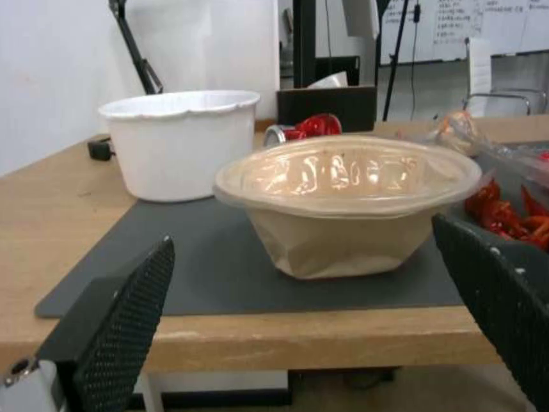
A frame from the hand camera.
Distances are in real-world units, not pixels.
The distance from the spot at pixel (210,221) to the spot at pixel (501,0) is 2.956 m.
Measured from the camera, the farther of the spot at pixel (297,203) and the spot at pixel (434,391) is the spot at pixel (434,391).
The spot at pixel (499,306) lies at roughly 0.084 m from the camera.
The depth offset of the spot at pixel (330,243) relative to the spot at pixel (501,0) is -2.137 m.
